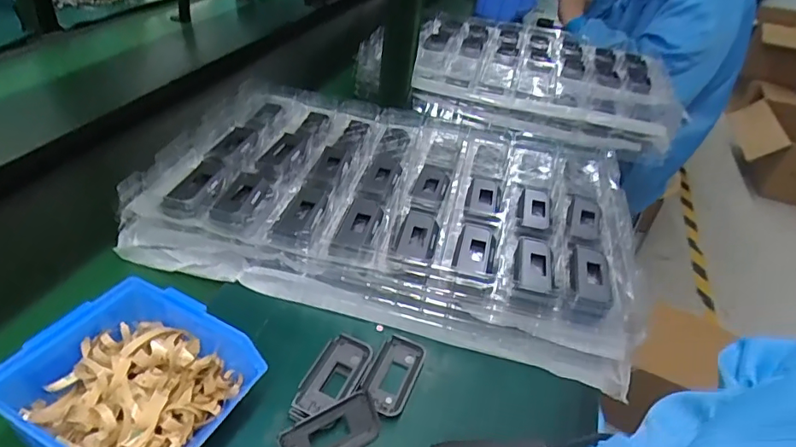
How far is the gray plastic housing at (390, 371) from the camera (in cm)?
42.7
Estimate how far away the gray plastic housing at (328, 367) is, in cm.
41.0
